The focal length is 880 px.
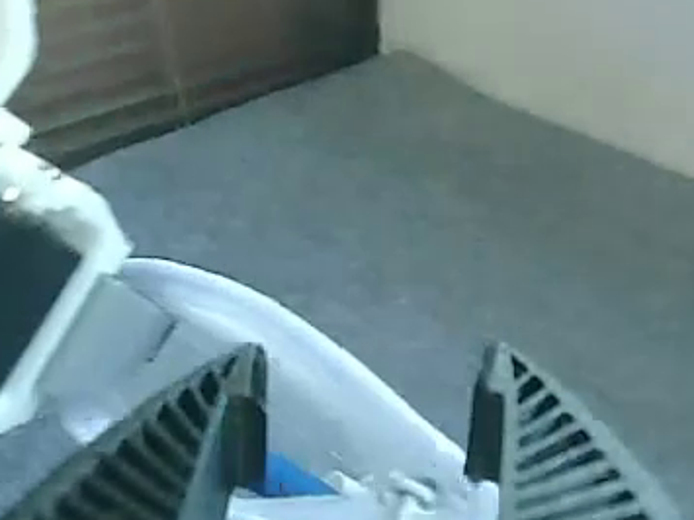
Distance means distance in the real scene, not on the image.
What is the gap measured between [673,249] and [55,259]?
1.370ft

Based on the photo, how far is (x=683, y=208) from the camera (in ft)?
1.758

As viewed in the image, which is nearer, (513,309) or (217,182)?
(513,309)

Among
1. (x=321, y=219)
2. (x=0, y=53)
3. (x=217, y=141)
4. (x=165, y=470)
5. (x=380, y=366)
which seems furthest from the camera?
(x=217, y=141)

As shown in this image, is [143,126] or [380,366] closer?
[380,366]

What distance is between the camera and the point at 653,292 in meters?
0.474

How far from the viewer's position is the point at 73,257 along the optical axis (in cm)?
16.3

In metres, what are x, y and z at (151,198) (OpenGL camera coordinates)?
(-0.134, 0.042, -0.601)

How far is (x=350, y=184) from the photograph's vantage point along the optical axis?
0.591 m

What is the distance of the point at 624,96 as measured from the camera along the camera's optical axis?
577mm

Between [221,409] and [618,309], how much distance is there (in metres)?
0.385

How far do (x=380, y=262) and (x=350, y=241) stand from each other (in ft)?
0.097

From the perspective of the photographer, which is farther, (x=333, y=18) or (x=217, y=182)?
(x=333, y=18)

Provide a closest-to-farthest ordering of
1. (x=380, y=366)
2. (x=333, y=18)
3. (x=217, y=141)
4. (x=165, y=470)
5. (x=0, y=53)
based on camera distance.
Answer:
(x=165, y=470) < (x=0, y=53) < (x=380, y=366) < (x=217, y=141) < (x=333, y=18)

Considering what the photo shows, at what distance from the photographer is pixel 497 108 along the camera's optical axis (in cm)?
66.5

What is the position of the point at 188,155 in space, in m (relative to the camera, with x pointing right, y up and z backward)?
(-0.118, 0.078, -0.648)

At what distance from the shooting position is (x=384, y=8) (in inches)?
29.55

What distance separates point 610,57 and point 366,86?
0.215m

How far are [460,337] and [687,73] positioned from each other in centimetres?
22.5

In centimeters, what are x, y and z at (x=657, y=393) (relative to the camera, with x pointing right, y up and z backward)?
(14.3, -6.1, -41.5)

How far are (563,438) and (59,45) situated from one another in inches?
23.87

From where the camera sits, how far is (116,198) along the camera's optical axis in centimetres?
60.6

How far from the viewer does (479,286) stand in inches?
19.30
